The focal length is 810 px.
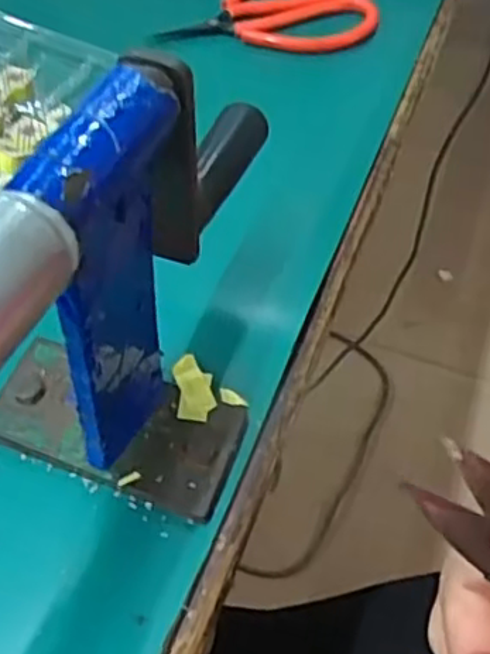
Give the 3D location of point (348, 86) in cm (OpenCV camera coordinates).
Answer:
(5.2, -12.3, 41.4)

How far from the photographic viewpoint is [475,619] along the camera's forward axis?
21.5cm

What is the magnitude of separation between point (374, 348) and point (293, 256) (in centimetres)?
80.5

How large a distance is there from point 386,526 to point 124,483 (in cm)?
82.6

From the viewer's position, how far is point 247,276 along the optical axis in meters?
0.370

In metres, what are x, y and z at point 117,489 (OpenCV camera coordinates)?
(-0.039, 0.050, 0.248)

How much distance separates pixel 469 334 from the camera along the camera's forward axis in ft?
3.984

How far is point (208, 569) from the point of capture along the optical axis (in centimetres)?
24.4

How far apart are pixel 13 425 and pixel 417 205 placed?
1.169 m

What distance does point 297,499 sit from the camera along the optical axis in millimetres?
1028

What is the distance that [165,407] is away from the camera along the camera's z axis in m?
0.265

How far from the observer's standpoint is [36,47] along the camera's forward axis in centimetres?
38.9

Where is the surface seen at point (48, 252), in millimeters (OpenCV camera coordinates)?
(-37, -14, 149)

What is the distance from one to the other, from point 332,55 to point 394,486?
2.456ft

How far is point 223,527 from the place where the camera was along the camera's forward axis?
251 millimetres

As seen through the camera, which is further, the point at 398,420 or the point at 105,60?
the point at 398,420

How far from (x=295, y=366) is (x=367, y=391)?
863 millimetres

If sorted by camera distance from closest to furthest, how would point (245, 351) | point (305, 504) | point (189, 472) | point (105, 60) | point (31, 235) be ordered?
1. point (31, 235)
2. point (189, 472)
3. point (245, 351)
4. point (105, 60)
5. point (305, 504)

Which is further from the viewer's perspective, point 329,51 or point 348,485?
point 348,485

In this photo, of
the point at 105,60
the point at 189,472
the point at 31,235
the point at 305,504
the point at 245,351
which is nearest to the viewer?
the point at 31,235

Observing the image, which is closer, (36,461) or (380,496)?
(36,461)

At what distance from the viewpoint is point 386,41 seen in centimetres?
42.1

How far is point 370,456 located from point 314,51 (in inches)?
29.88
